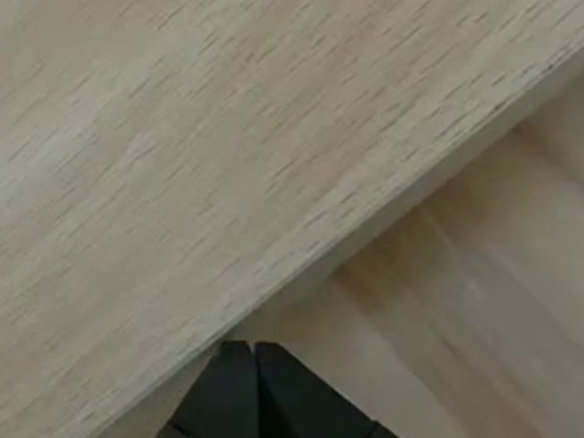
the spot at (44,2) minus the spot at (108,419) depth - 0.029 meters.
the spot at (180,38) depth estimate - 0.140 meters.
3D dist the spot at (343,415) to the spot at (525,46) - 0.081 meters.
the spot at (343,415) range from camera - 0.078 meters.
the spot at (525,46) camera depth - 0.126 meters.
